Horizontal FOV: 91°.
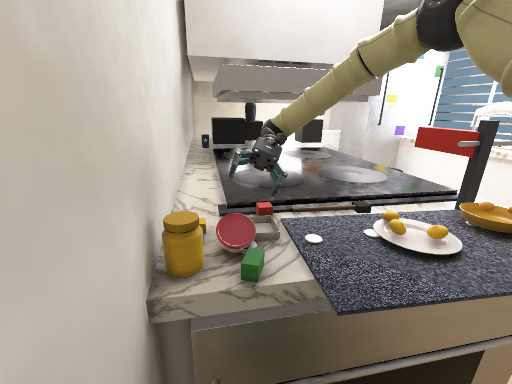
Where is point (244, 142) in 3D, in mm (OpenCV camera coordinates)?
(-123, -530, 2677)

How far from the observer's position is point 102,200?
31.0 cm

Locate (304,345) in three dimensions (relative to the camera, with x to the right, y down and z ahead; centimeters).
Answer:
(12.3, 38.8, 63.2)

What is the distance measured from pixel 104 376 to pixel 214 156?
1558 mm

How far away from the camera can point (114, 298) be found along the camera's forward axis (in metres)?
0.333

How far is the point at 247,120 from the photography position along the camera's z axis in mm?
2972

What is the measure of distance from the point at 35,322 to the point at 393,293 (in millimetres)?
563

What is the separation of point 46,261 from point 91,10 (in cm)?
29.8

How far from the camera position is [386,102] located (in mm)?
3517

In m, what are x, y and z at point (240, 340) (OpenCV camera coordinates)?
(-0.036, 0.346, 0.583)

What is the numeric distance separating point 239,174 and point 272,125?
548 mm

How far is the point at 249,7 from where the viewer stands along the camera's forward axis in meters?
1.704

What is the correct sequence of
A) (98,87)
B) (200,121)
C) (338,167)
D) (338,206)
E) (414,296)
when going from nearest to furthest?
(98,87)
(414,296)
(338,206)
(338,167)
(200,121)

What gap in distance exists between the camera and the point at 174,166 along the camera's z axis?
1.082m

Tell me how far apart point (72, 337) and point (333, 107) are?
478.4 cm

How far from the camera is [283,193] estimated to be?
3.365 ft

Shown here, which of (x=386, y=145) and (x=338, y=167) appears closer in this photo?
(x=338, y=167)

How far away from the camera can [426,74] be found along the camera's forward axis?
3507 millimetres

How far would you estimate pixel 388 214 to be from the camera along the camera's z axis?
77.8 cm

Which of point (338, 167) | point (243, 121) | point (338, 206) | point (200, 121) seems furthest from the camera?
point (200, 121)

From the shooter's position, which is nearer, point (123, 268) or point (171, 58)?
point (123, 268)

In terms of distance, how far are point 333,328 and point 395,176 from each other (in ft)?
3.212

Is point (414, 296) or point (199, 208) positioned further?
point (199, 208)
